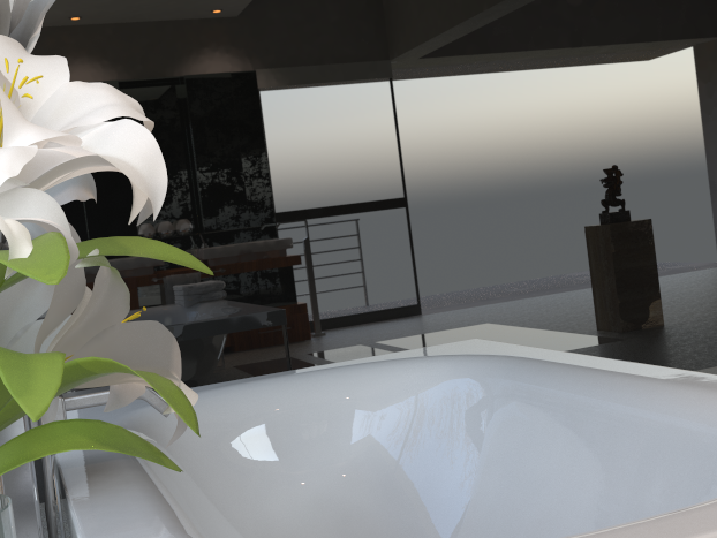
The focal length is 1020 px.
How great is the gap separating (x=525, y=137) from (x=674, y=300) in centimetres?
110

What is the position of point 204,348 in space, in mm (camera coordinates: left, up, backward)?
(622, -321, -4144)

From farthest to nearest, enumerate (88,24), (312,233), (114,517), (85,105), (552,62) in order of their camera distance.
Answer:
(552,62), (312,233), (88,24), (114,517), (85,105)

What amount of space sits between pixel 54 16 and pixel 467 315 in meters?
2.12

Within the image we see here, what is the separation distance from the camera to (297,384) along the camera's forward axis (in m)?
2.91

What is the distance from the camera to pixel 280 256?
4.25 meters

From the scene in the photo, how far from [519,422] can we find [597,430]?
1.15 ft

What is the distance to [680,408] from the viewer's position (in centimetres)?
201

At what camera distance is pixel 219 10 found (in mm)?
4159

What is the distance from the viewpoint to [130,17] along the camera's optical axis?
4.04m

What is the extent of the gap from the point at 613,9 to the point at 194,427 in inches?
176

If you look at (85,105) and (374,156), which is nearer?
(85,105)

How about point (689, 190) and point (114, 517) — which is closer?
point (114, 517)

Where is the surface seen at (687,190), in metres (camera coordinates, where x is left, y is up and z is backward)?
(-1.59, 0.38, -4.91)

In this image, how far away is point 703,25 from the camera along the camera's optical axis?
4.94 metres

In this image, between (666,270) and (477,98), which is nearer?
(477,98)

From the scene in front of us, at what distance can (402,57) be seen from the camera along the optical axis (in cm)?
442

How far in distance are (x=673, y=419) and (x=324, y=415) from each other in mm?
1127

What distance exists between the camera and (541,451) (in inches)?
96.2

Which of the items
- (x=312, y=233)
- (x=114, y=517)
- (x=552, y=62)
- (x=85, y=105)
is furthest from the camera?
(x=552, y=62)

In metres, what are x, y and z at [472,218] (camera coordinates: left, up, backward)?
(-0.50, 0.23, -4.53)

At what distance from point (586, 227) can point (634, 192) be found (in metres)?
0.31

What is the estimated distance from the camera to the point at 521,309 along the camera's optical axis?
461cm
